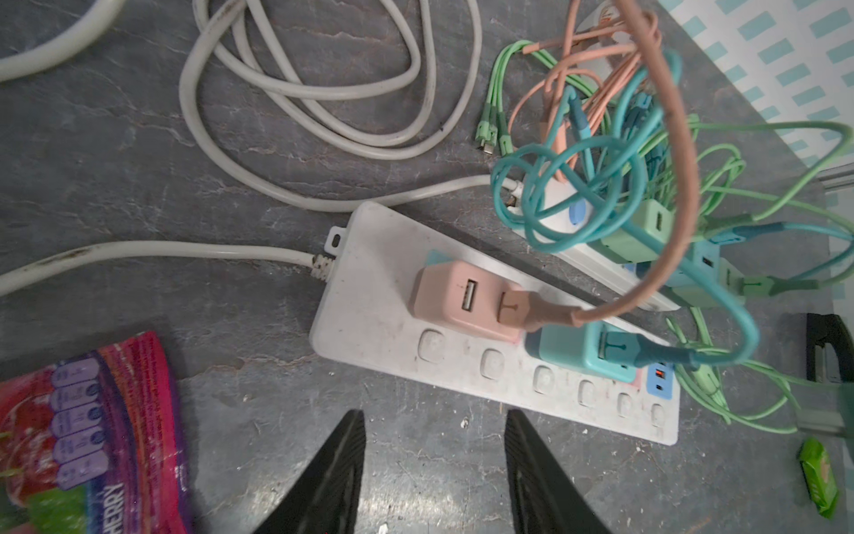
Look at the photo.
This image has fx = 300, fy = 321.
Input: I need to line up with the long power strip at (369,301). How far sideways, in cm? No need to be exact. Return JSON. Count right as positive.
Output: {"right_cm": -3}
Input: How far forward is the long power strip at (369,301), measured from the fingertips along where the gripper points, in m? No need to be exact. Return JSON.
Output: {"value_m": 0.06}
